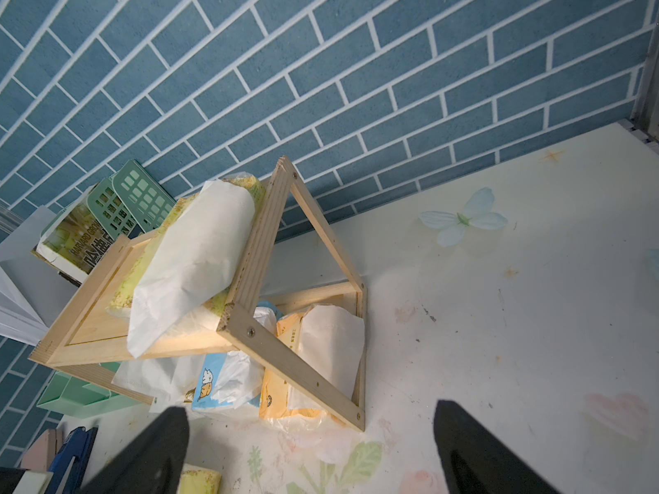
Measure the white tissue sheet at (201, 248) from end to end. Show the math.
Physical span ≈ 12.8 cm
Opposite edges: (149, 347), (236, 186)
Apparent span = sqrt((236 - 149)^2 + (347 - 186)^2) = 183 px
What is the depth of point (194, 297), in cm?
16.5
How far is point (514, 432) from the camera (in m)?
0.253
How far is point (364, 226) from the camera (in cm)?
51.2
